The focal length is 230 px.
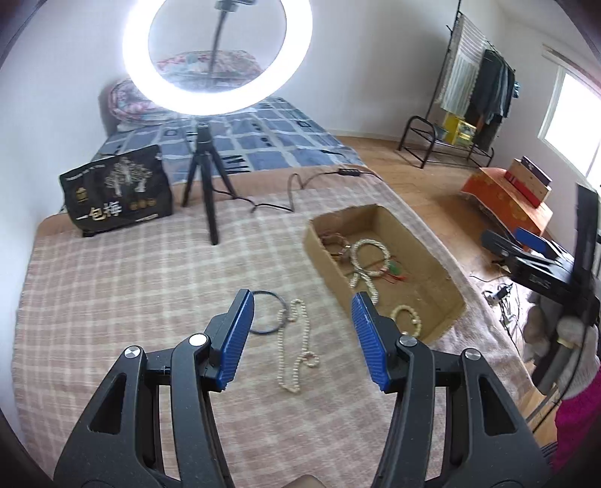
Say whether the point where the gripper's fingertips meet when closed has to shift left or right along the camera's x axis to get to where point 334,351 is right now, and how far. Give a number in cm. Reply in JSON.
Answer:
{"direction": "right", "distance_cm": 4.6}

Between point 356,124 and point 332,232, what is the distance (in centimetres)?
172.0

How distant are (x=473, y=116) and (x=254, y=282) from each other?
2604 mm

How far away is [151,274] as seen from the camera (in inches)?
12.42

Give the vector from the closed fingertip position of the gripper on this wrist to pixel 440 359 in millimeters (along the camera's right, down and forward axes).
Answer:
(53, 11, -64)

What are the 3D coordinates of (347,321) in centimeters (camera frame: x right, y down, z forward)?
(6.8, 12.4, 31.8)

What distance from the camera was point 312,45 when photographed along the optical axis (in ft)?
3.869

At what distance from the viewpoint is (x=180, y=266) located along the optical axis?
33.9 centimetres

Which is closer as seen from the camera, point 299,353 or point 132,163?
point 299,353

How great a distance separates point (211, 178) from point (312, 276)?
0.232 m

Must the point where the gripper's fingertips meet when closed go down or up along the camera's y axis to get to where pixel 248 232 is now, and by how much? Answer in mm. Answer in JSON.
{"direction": "up", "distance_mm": 42}

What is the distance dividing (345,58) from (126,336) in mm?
1893

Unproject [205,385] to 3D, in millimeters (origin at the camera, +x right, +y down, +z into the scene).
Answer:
(-33, 51, 62)

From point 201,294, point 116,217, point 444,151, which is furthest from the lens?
point 444,151

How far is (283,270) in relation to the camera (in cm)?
36.9

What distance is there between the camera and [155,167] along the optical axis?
13.67 inches

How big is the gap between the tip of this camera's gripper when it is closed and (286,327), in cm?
19.3

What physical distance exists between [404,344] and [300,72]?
171.6 centimetres

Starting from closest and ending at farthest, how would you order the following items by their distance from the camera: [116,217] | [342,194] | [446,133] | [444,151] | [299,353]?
[299,353], [116,217], [342,194], [446,133], [444,151]

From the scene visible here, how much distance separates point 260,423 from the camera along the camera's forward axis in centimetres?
20.2

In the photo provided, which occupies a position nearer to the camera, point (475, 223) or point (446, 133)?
point (475, 223)

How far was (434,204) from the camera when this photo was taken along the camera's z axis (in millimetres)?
1285

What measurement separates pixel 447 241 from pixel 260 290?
1.084m

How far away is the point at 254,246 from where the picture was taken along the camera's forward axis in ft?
1.300

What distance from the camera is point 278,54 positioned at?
0.247 meters

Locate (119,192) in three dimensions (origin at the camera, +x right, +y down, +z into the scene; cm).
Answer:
(-34.0, -8.4, 33.0)

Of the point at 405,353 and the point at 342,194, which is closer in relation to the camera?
the point at 405,353
